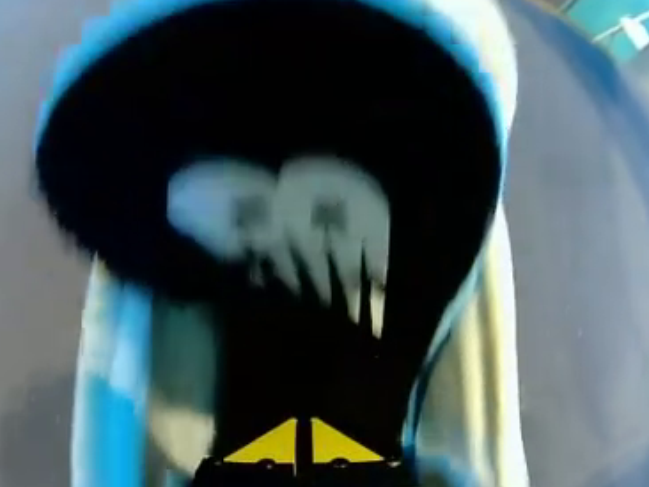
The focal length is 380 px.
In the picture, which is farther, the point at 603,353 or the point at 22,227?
the point at 603,353

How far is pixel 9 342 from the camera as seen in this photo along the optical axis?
0.111 meters

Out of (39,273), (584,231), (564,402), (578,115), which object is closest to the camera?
(39,273)

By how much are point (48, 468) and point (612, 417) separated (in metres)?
0.292

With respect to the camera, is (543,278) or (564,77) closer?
(543,278)

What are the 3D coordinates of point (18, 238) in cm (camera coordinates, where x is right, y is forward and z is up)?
(-13.1, 12.3, 0.6)

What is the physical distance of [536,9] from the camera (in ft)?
0.778

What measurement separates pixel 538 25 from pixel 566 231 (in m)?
0.182

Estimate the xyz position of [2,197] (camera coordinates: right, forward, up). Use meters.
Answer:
(-0.147, 0.125, 0.026)

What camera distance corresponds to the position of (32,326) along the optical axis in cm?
11.6

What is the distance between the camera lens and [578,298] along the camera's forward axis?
16.7 centimetres

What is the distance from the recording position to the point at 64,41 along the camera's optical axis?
151mm

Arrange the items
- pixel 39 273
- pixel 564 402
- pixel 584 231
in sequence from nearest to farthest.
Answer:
pixel 39 273 < pixel 564 402 < pixel 584 231

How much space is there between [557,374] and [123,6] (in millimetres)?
308

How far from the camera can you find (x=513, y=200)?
6.76 inches

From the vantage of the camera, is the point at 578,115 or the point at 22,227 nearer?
the point at 22,227

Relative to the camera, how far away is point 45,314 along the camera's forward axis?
0.118 meters

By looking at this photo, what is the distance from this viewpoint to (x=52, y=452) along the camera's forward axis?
0.104 meters

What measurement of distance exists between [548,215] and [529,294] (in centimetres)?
4.8

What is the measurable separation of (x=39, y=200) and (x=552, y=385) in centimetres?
25.4

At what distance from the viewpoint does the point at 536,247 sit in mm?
168

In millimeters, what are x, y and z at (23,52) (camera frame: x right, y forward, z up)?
(-172, 145, 119)

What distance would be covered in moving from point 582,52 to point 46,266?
0.397 m
